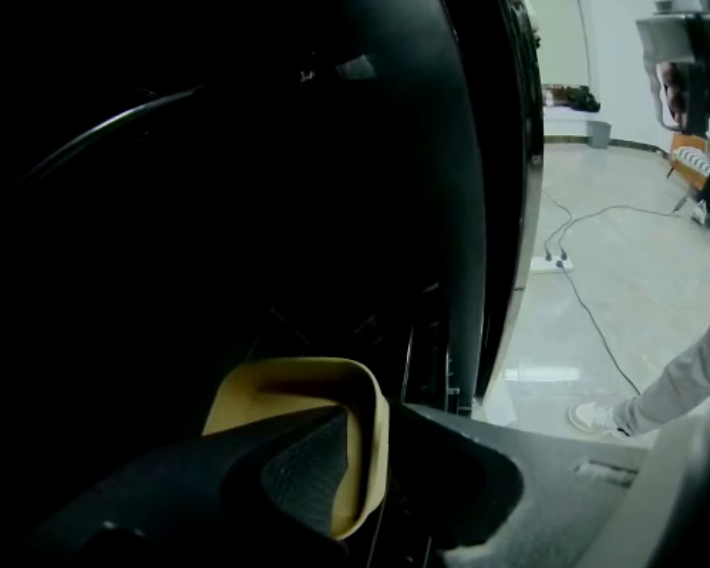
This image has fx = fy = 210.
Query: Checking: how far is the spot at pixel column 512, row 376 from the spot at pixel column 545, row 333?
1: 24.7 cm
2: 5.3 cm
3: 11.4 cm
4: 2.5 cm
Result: 1: 24.7 cm
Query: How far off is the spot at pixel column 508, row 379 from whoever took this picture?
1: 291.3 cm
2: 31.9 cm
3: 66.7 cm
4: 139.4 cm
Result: 3: 66.7 cm
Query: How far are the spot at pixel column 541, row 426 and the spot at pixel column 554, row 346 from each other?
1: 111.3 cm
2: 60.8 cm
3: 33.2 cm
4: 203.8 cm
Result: 3: 33.2 cm
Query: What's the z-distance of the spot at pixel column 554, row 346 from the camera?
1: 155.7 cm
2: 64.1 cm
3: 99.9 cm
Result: 2: 64.1 cm
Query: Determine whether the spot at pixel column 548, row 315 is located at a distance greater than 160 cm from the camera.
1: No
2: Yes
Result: 1: No
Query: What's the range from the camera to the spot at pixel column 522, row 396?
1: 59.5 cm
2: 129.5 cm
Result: 1: 59.5 cm
